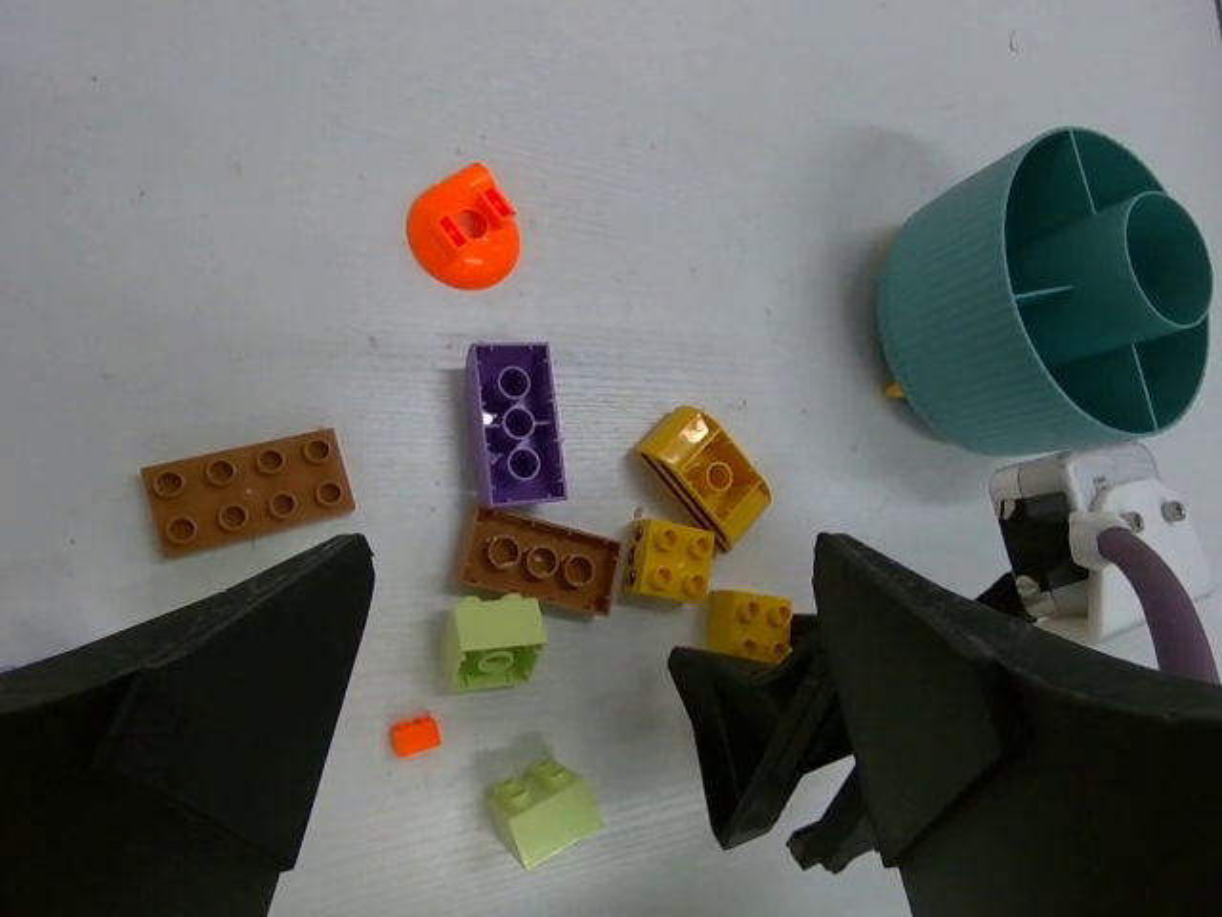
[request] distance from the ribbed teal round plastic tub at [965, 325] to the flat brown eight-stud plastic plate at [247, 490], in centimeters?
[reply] 30.4 cm
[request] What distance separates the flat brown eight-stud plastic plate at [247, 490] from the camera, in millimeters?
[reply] 257 mm
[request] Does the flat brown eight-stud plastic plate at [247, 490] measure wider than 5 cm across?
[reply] nope
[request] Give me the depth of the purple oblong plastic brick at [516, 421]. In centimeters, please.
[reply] 29.9 cm
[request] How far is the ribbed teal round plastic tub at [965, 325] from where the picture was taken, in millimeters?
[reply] 335 mm
